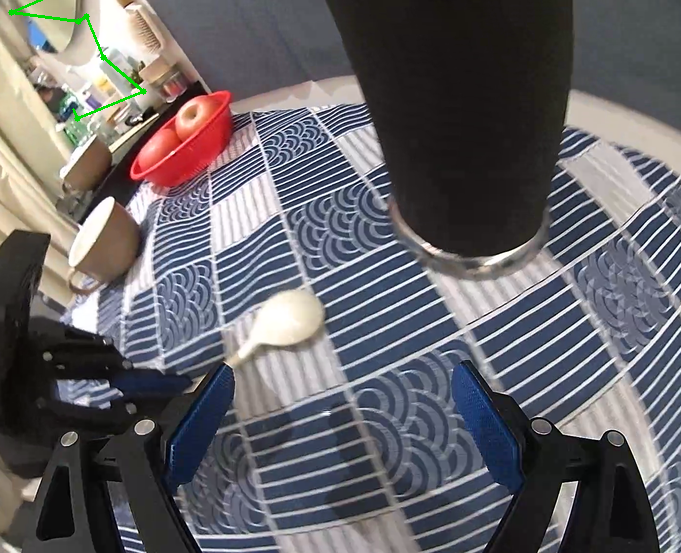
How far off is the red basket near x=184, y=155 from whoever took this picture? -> From where the picture was taken, the red basket near x=184, y=155 is about 0.299 m away.
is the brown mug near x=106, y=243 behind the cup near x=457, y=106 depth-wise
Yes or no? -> Yes
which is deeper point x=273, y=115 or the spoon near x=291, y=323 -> Depth comparison of point x=273, y=115 and the spoon near x=291, y=323: the farther is point x=273, y=115.
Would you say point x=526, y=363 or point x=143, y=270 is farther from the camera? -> Between point x=143, y=270 and point x=526, y=363, the one that lies farther from the camera is point x=143, y=270.
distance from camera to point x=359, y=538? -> Point x=359, y=538 lies at roughly 0.111 m from the camera.
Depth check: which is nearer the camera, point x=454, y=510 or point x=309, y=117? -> In the comparison between point x=454, y=510 and point x=309, y=117, the closer to the camera is point x=454, y=510.
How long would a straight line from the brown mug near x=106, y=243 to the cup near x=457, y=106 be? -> Straight-line distance, the brown mug near x=106, y=243 to the cup near x=457, y=106: 0.343 m.
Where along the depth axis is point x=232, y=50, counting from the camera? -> In camera coordinates, point x=232, y=50 has a depth of 0.354 m.
